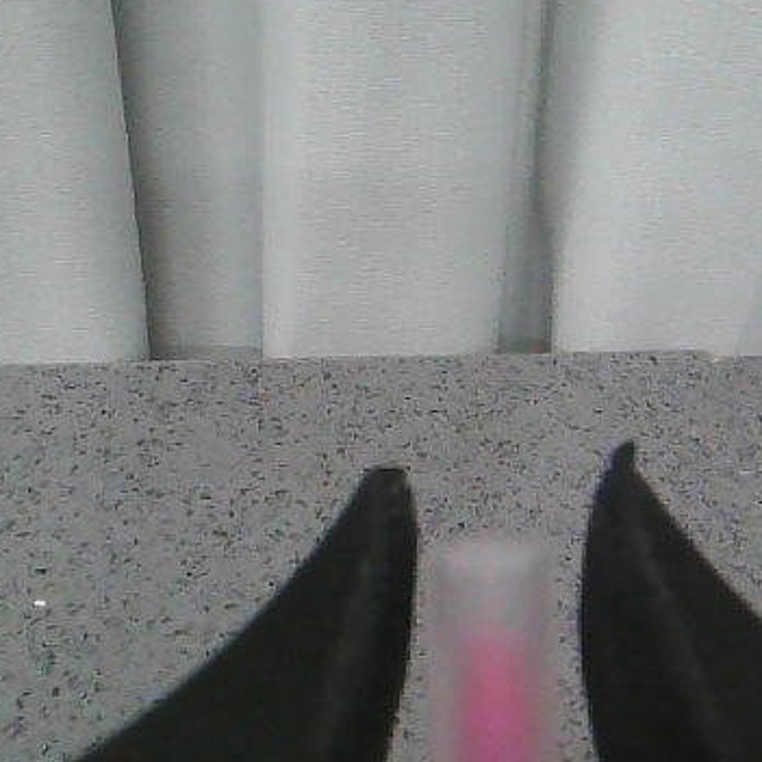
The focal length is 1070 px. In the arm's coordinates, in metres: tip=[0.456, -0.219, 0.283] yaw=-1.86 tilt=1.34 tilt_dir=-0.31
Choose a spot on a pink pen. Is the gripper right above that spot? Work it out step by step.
Pink pen: pixel (489, 604)
Going straight down, the gripper lands: below the picture
Offset right in the picture ≈ 0.023 m
Offset up in the picture ≈ 0.125 m
Picture right, in the arm's axes = (cos(yaw), sin(yaw)) = (cos(-1.86), sin(-1.86)) = (-0.285, -0.958)
Picture up, in the arm's axes = (-sin(yaw), cos(yaw)) = (0.958, -0.285)
Move = offset right * picture right + offset up * picture up = 0.023 * (-0.285, -0.958) + 0.125 * (0.958, -0.285) = (0.113, -0.058) m
New position = tip + move = (0.456, -0.219) + (0.113, -0.058) = (0.569, -0.277) m
Length of the move = sqrt(0.113^2 + (-0.058)^2) = 0.127 m
Lined up (within 0.02 m)? 0.127 >= 0.02, so no
